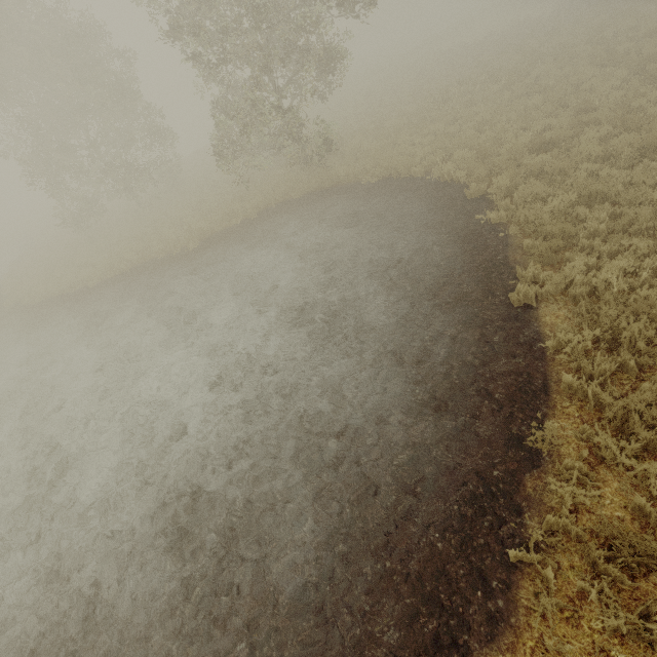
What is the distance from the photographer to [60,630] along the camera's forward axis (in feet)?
16.3

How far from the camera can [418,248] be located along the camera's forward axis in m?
8.94

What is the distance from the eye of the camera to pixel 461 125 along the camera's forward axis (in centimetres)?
1452

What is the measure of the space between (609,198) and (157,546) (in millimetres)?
11166

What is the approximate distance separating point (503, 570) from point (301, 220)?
1227 centimetres

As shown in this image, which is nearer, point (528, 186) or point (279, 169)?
point (528, 186)

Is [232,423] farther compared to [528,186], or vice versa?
[528,186]

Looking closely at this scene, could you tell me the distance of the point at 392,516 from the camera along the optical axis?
450cm

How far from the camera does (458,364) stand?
5.87 meters

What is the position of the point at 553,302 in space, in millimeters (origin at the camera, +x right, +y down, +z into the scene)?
(4183, -486, 6098)

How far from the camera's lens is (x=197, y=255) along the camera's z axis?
14352mm

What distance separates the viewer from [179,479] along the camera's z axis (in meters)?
6.23

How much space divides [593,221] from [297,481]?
7627mm

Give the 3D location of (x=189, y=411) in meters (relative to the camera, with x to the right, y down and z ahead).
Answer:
(-3.18, 1.89, 7.52)

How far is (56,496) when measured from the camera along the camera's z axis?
7.02 metres

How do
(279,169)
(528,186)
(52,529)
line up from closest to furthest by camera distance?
(52,529), (528,186), (279,169)

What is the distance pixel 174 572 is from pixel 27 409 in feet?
28.2

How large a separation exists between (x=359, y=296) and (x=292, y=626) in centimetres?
634

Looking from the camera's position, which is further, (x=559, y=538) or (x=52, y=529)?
(x=52, y=529)

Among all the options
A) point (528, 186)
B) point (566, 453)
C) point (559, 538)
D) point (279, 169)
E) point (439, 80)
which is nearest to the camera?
point (559, 538)

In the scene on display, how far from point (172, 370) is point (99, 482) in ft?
9.80

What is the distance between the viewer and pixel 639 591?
3248mm
